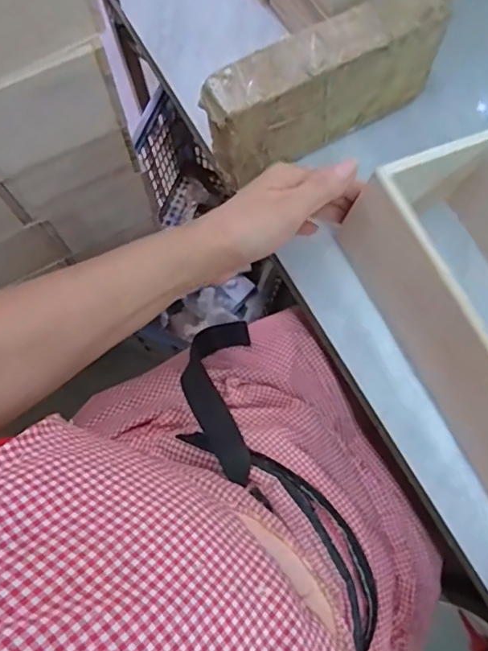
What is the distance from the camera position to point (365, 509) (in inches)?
18.32

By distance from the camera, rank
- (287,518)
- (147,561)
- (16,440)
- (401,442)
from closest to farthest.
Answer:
1. (147,561)
2. (16,440)
3. (287,518)
4. (401,442)

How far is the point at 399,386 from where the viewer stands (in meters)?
0.449

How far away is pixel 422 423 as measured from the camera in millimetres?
436

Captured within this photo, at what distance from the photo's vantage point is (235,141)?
0.431 meters

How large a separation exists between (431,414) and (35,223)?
0.432 metres

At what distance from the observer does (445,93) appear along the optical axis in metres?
0.541

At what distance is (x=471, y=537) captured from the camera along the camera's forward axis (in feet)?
1.347

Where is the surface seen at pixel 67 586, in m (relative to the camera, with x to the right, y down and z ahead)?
(-0.059, 0.087, 0.171)

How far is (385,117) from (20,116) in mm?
327

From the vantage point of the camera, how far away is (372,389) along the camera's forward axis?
0.451m

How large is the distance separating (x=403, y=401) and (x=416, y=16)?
1.006 feet

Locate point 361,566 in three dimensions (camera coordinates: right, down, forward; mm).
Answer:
(90, 184, 392)

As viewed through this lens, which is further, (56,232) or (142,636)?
(56,232)

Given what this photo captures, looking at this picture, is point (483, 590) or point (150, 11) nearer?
point (483, 590)

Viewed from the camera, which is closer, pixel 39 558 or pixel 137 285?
pixel 39 558

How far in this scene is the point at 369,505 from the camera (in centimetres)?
48.2

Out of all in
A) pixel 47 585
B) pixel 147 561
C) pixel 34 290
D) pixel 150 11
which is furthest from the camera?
pixel 150 11

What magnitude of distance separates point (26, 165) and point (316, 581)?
1.340ft

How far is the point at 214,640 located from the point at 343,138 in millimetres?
445

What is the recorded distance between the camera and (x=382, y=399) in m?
0.448

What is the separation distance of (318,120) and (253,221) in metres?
0.164

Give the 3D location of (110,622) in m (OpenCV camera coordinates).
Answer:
(-0.043, 0.097, 0.167)
